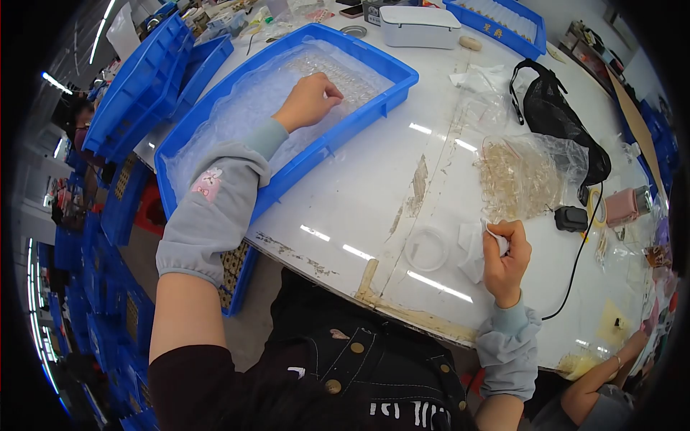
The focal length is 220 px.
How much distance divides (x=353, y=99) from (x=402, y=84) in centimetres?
10.8

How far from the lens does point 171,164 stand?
0.42 metres

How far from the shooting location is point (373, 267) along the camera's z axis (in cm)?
34.3

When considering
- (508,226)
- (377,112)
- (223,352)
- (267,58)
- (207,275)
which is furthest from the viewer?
(267,58)

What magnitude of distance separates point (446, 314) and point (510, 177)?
273 mm

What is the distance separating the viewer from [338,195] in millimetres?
373

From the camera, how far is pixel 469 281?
0.31 meters

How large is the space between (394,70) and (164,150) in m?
0.58

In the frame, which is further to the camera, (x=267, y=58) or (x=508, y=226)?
(x=267, y=58)

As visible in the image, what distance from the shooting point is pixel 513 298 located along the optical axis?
232mm

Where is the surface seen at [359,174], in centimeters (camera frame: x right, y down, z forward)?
(1.5, -8.2, 37.5)

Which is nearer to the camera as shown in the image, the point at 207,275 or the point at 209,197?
the point at 207,275

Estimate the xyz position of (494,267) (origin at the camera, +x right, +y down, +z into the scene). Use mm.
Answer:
(182, 58, 231)

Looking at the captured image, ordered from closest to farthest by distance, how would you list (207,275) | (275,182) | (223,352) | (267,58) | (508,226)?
(223,352) < (207,275) < (508,226) < (275,182) < (267,58)

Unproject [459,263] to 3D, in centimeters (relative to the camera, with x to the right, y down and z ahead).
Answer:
(17.6, 6.8, 32.3)

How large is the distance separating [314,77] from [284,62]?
0.27m

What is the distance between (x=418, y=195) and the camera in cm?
35.4

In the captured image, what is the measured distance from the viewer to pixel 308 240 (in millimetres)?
364

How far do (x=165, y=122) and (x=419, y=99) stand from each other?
0.75m

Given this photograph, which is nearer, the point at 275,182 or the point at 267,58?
the point at 275,182

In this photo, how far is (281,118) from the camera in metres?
0.28

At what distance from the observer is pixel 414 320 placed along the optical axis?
0.32 meters

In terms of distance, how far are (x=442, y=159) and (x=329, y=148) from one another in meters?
0.20
